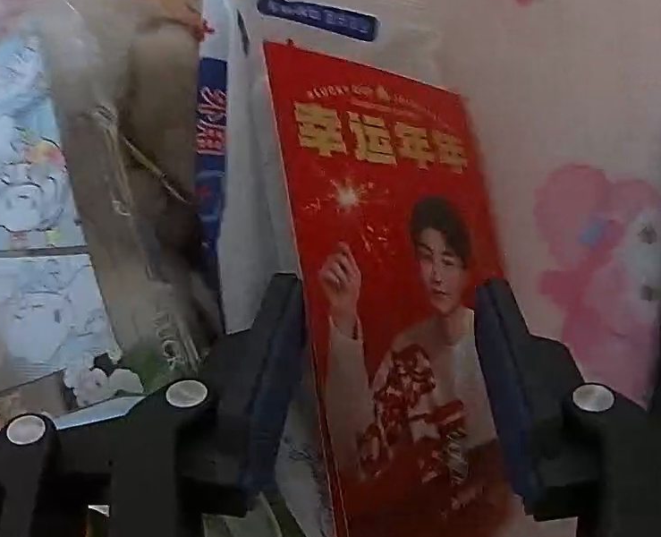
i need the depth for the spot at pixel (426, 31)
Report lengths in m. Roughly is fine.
approximately 0.16 metres

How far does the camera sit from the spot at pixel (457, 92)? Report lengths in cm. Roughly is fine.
approximately 18 centimetres

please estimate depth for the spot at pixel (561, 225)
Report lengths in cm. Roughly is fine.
approximately 17 centimetres

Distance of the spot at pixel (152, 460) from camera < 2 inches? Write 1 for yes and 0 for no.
0

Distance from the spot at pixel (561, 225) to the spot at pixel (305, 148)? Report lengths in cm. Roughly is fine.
approximately 10 centimetres

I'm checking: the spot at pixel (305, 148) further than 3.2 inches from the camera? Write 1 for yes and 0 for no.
1

